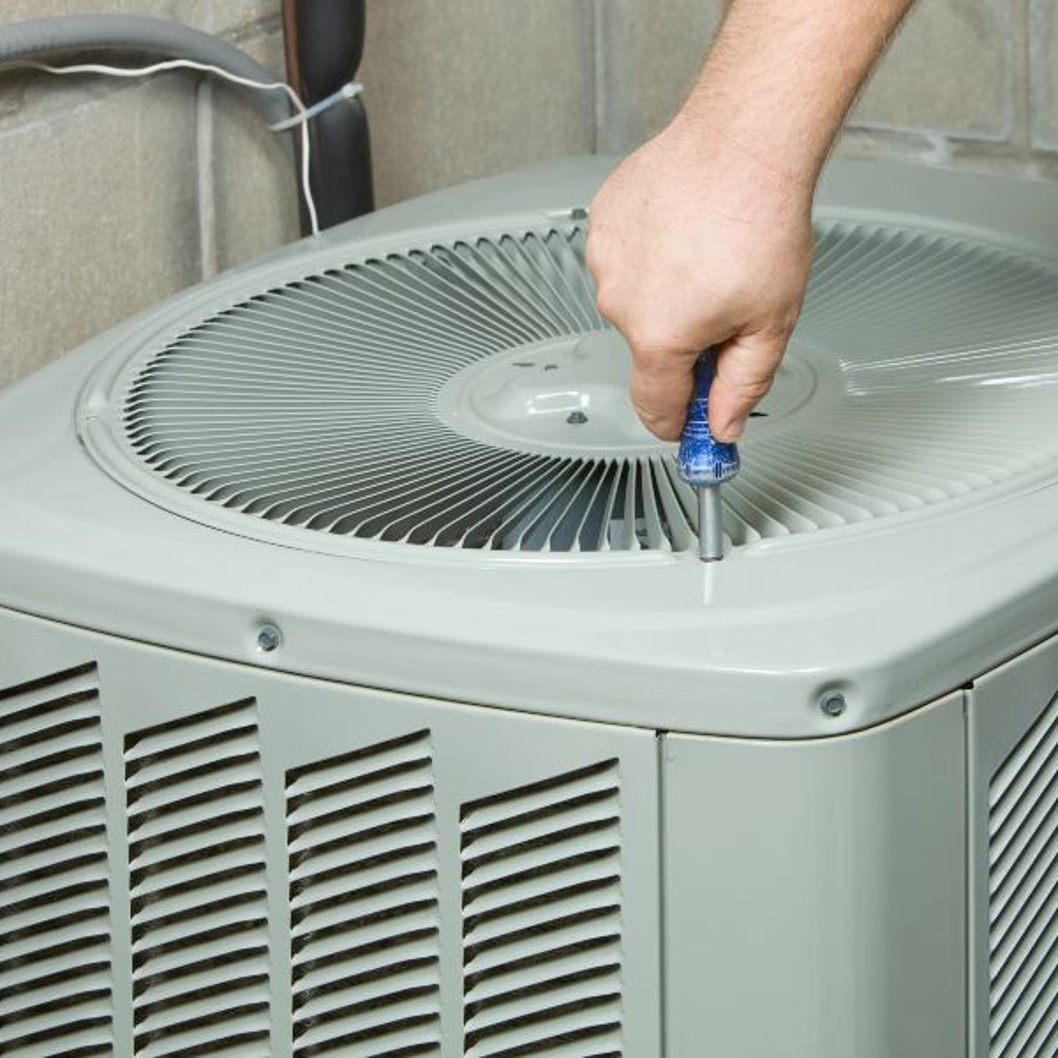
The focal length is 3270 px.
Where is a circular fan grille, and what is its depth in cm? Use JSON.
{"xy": [558, 424], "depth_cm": 163.2}
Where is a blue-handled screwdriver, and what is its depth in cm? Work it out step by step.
Location: (706, 462)
Endpoints: (699, 357), (711, 561)
Apparent size = √((711 - 699)² + (561 - 357)²) = 204 px
Real size ≈ 9.2 cm
Distance from the camera = focal length × real size / apparent size = 3270 × 9.2 / 204 = 147.5 cm
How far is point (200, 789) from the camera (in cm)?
145.8
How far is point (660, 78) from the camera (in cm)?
236.6
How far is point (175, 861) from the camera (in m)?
1.481
